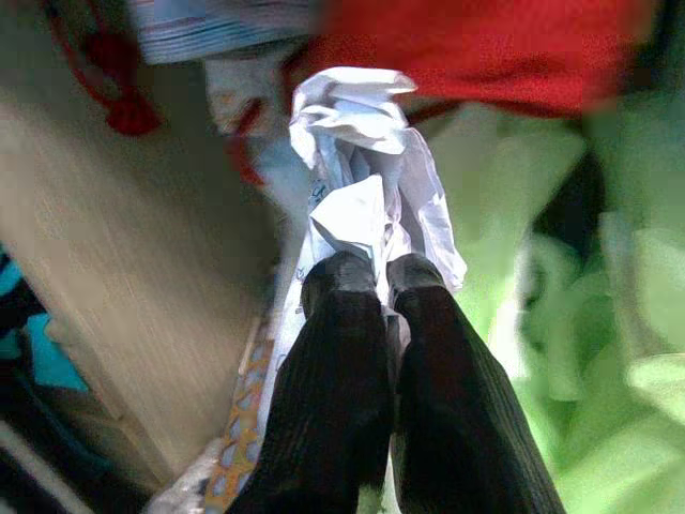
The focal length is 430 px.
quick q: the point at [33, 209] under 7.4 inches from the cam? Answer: No.
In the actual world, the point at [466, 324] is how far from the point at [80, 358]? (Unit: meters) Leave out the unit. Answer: 0.53
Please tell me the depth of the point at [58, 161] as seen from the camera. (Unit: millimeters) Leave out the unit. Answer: 460
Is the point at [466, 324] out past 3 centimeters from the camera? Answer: Yes.
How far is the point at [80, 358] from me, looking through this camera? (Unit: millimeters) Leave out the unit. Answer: 485
